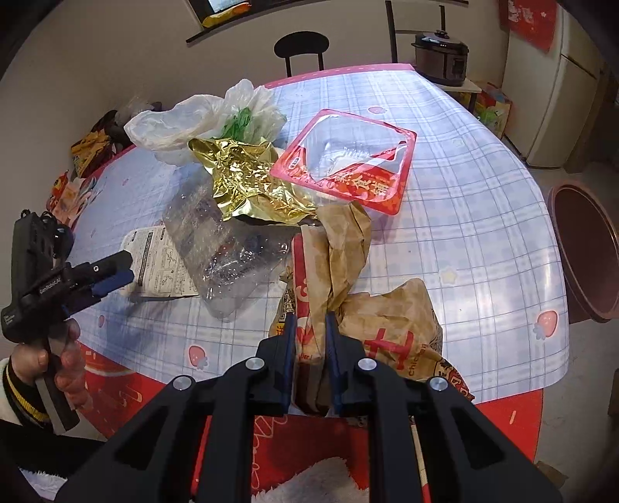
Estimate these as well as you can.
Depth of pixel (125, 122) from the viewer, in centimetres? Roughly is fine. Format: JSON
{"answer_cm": 82}
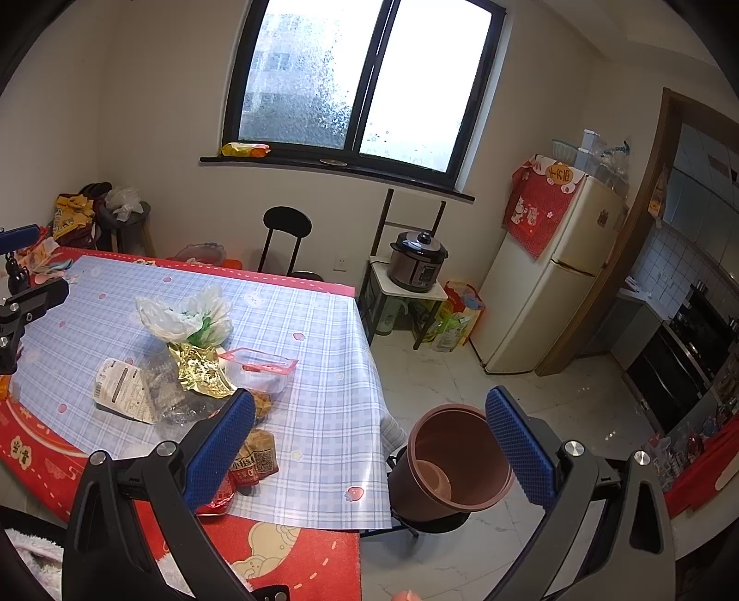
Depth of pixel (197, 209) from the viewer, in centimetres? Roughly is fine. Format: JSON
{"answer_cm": 131}
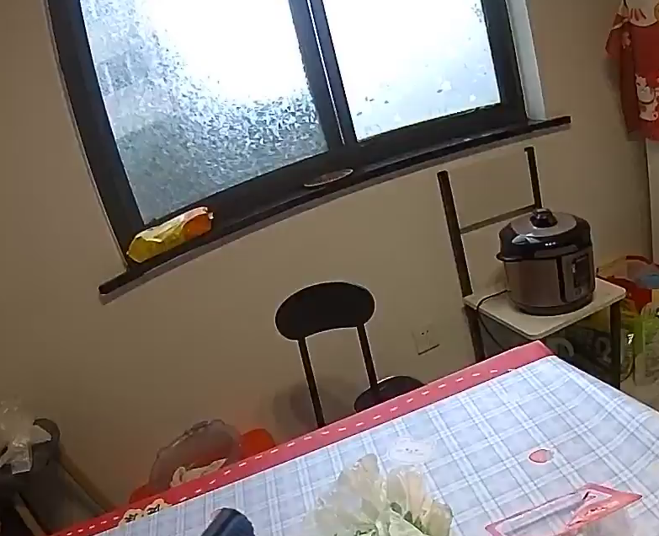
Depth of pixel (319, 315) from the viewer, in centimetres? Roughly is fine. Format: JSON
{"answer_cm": 124}
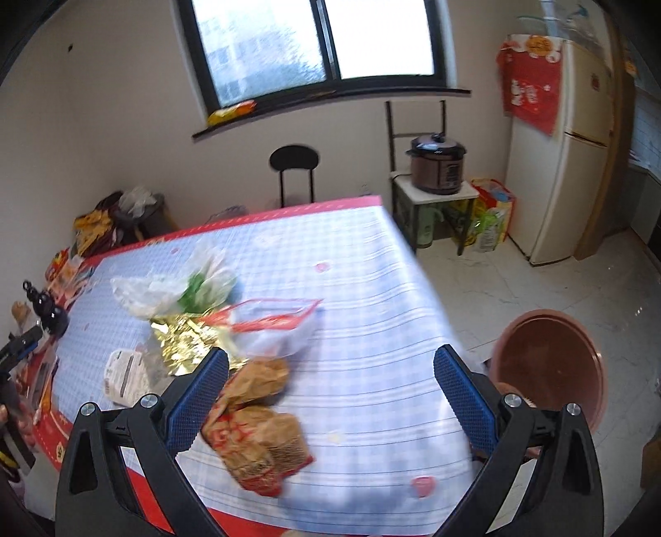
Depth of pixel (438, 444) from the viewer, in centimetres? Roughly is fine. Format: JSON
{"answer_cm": 20}
